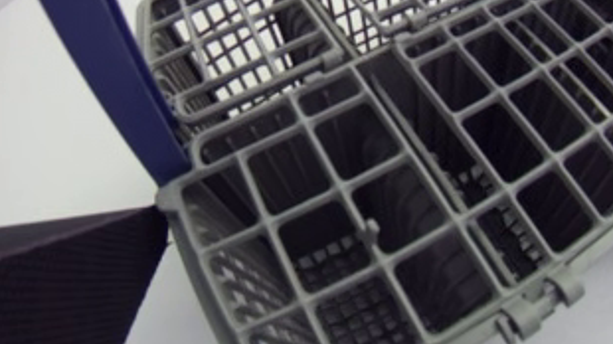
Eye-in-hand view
**Question:** Point (x=406, y=58) — depth?
A: 22 centimeters
B: 44 centimeters
C: 11 centimeters
**Answer:** C

**Question:** Point (x=210, y=176) — depth?
A: 11 centimeters
B: 42 centimeters
C: 21 centimeters
**Answer:** A

**Question:** Point (x=455, y=30) — depth?
A: 12 centimeters
B: 4 centimeters
C: 7 centimeters
**Answer:** A

**Question:** Point (x=155, y=248) — depth?
A: 10 centimeters
B: 5 centimeters
**Answer:** A

**Question:** Point (x=347, y=76) — depth?
A: 24 centimeters
B: 11 centimeters
C: 5 centimeters
**Answer:** B

